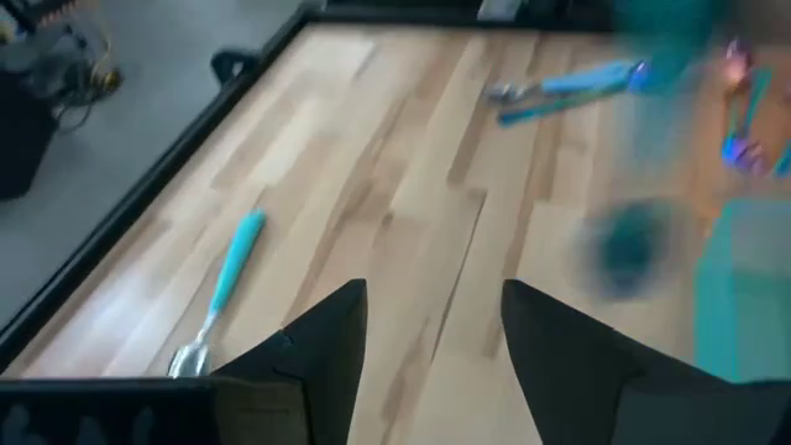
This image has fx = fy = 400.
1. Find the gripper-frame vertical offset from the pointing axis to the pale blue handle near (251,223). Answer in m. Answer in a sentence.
The up/down offset of the pale blue handle near (251,223) from the tool axis, in the gripper's frame, is 0.076 m down.
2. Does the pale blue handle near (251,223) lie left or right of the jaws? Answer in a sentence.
Measured against the claw, the pale blue handle near (251,223) lies left.
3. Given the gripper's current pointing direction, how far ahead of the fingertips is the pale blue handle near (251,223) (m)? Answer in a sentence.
The fingertips would come level with the pale blue handle near (251,223) after a forward move of 0.273 m.
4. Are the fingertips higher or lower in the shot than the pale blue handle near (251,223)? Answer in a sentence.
The fingertips are lower in the shot.
